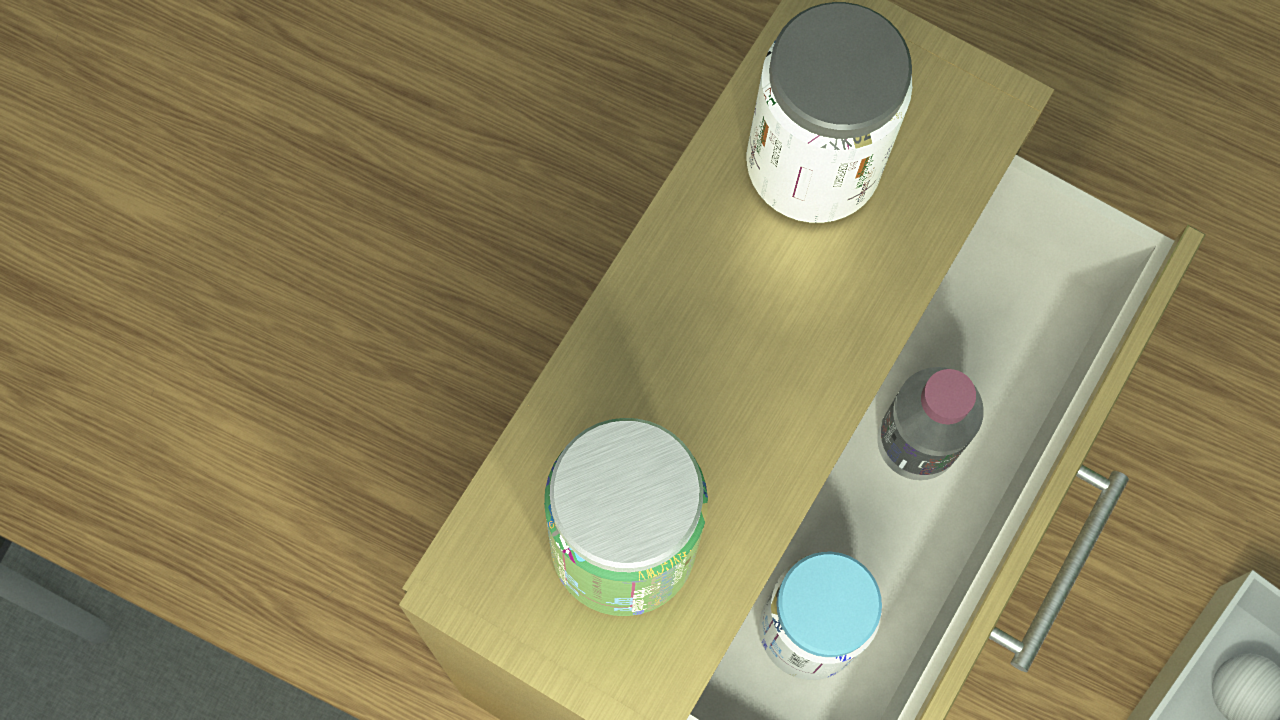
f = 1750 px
Compute the depth of the jar near <820, 615> in camera coordinates. Report lengths in m. Roughly is fine.
1.0
Is the spot at <1200, 631> more distant from the camera than 0.77 m?
Yes.
From this vantage point, how far off is the spot at <209, 194> in m? Roughly is fine.
1.5
Which of these two is further from the camera: the bottle near <930, 423>, the spot at <39, 437>?
spot at <39, 437>
What's the distance from my viewpoint to the spot at <654, 451> in m? Roughly is fine.
0.8
Does the spot at <929, 5> appear closer to the camera than the spot at <790, 415> in this picture?
No.
What depth would a depth sensor at the camera report for the spot at <74, 328> in m? Roughly is fine.
1.5
